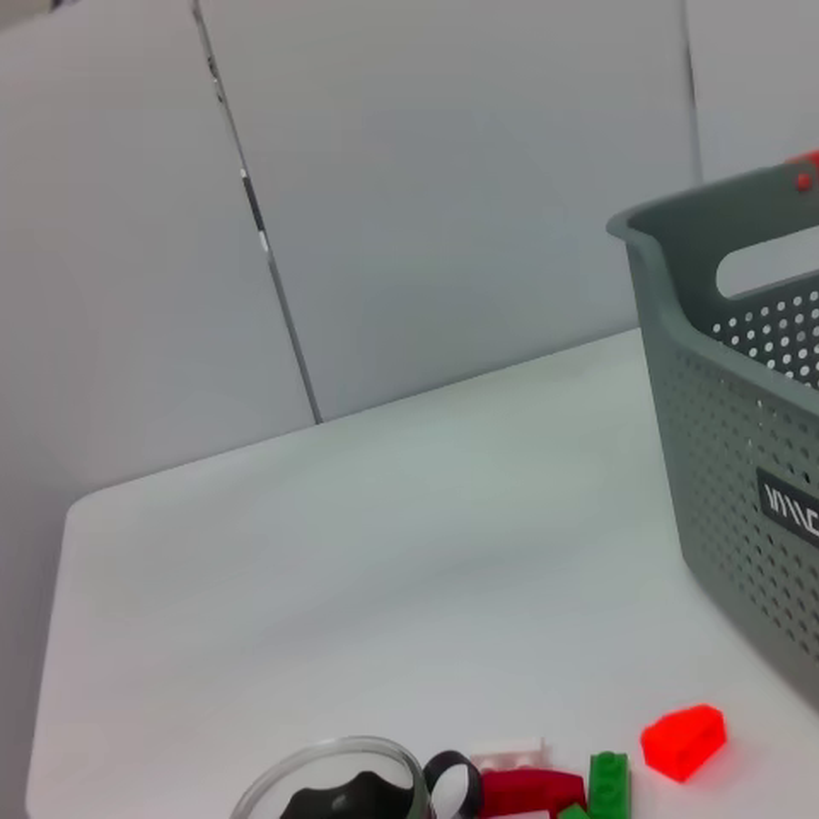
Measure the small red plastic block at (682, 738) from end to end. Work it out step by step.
True size ≈ 3.7 cm
Endpoints: (652, 766), (715, 709)
Size in pixels = √((715 - 652)² + (766 - 709)²) = 85 px
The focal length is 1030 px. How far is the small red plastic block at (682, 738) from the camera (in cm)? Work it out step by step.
Distance = focal length × true size / size in pixels = 1030 × 3.7 / 85 = 44.8 cm
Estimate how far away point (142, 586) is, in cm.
70.8
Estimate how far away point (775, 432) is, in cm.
40.1
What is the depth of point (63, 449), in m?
0.87
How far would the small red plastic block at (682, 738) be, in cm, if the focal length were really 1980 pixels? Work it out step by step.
Distance = focal length × true size / size in pixels = 1980 × 3.7 / 85 = 86.2 cm
